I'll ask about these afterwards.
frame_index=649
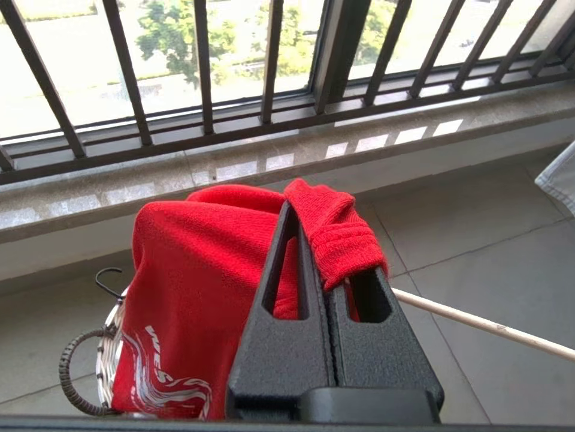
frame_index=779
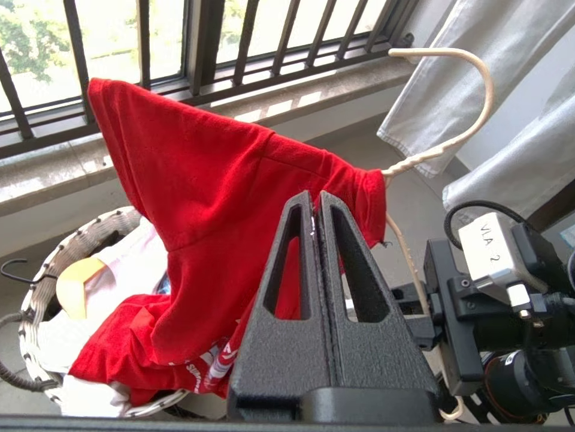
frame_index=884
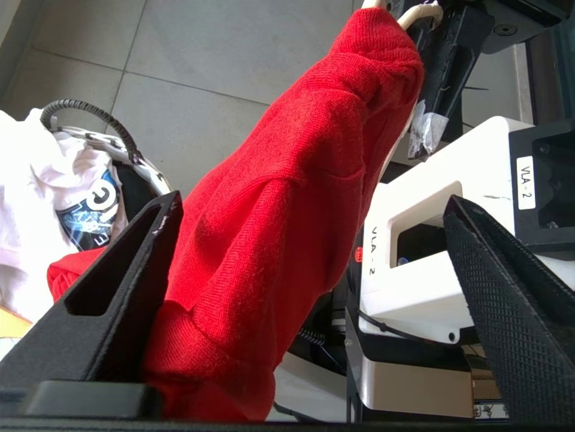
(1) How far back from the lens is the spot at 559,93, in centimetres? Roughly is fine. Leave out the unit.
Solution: 125
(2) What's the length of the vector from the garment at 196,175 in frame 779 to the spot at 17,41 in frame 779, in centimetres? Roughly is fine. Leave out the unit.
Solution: 62
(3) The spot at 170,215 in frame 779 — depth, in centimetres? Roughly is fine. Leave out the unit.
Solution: 35
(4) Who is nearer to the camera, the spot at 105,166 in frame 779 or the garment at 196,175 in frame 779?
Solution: garment at 196,175 in frame 779
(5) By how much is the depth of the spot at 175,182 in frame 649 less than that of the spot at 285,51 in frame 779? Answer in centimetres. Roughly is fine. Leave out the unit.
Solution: 25
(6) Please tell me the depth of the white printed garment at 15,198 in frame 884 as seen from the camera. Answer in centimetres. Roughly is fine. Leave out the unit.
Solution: 53
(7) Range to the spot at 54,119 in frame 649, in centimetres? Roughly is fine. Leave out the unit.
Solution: 74
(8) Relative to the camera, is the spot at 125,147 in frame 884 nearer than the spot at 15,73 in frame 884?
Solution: yes
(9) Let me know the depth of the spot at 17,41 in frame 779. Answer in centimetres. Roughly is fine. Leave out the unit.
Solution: 68
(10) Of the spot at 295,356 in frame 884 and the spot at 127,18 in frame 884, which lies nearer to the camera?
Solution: spot at 295,356 in frame 884
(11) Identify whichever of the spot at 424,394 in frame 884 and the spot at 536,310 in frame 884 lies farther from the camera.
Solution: spot at 424,394 in frame 884
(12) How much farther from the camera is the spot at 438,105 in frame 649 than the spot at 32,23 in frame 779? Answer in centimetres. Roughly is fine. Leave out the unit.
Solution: 38
